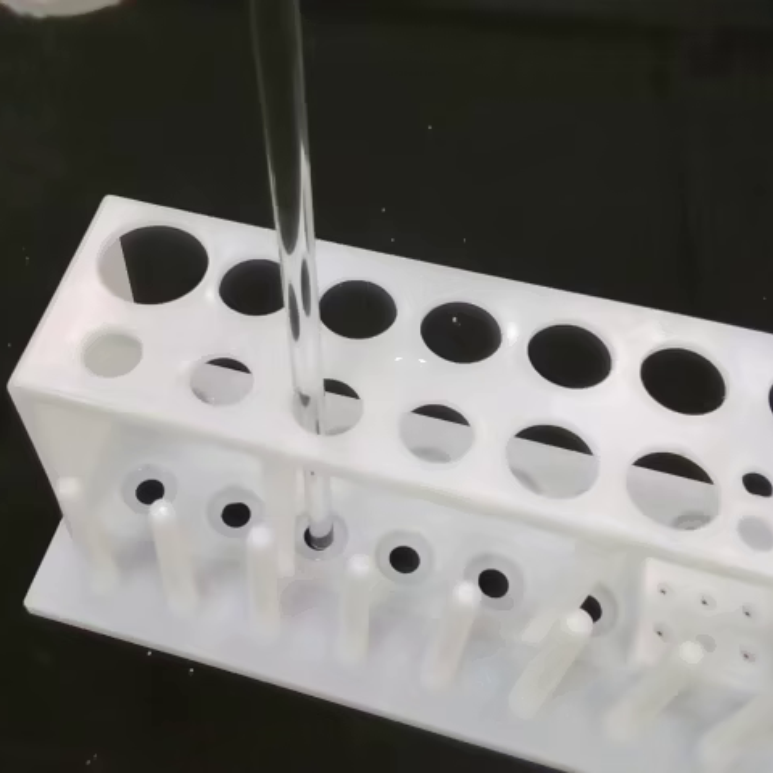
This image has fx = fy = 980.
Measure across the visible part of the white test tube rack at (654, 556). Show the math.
True span ≈ 13.1 cm
Edges: (367, 710), (459, 270)
Span in the image = √((459 − 367)² + (710 − 270)²) = 450 px
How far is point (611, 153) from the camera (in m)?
0.415
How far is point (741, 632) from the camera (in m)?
0.290
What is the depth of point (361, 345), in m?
0.259
